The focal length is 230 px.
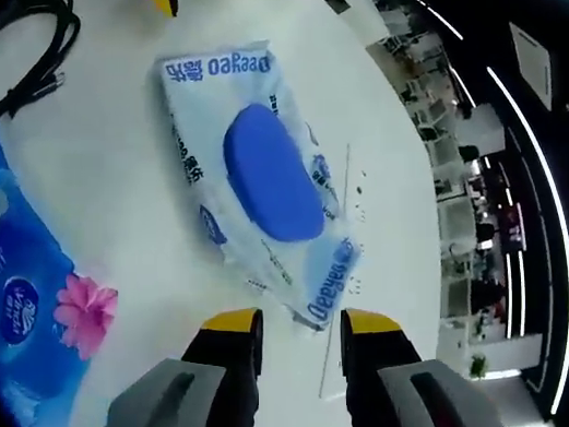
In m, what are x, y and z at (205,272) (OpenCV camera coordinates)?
(-0.047, 0.035, 0.130)

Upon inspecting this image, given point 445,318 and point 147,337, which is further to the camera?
point 445,318

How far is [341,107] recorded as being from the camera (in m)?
0.29

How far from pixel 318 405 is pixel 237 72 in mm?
303

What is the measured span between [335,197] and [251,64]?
142 millimetres

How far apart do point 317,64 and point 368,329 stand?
12.74 inches

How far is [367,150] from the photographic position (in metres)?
0.33

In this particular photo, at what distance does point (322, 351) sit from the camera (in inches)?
7.27

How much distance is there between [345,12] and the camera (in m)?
1.34

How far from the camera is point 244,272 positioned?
139 mm

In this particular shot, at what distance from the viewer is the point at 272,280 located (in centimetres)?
13.6

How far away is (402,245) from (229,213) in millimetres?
340

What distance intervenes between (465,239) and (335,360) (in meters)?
2.55

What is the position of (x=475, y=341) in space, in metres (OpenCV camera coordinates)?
(3.519, 2.455, 2.716)

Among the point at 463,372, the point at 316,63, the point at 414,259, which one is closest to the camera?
the point at 316,63

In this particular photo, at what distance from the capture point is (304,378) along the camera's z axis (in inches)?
6.43

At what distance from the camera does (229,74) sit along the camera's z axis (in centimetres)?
15.0

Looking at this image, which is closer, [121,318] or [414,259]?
[121,318]

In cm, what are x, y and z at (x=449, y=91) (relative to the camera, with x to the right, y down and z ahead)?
(356.3, -266.6, 358.0)

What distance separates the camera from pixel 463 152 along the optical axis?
2.40 meters

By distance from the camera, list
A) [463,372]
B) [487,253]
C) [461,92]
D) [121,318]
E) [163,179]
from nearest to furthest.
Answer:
[121,318], [163,179], [463,372], [487,253], [461,92]

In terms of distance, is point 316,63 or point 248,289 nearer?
point 248,289

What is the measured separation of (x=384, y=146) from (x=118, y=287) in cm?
44.0
